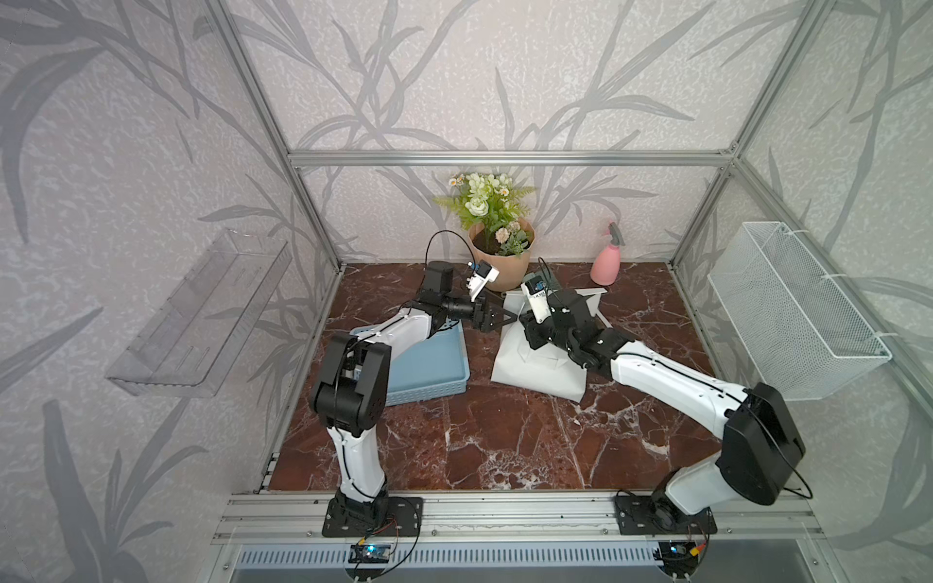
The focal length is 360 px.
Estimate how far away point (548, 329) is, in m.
0.72
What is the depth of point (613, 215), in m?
1.14
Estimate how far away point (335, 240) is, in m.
1.20
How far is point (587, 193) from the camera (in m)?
1.08
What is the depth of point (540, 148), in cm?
97.0
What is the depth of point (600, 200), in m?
1.10
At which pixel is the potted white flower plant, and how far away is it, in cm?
(492, 207), 94.3 cm
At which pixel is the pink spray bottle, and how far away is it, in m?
(605, 271), 1.146 m
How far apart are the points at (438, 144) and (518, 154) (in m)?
0.22
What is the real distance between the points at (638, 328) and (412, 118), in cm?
85.5
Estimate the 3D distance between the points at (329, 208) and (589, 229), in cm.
82.7
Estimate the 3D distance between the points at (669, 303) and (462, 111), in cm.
84.3
